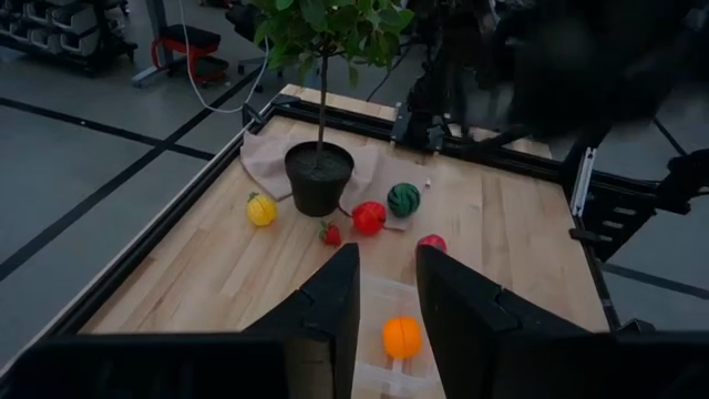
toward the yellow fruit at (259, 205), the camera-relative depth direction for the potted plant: farther
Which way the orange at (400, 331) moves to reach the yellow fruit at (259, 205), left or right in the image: left.
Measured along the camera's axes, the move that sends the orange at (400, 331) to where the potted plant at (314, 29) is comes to 10.2 cm to the left, 35.4 cm up and 6.5 cm back.
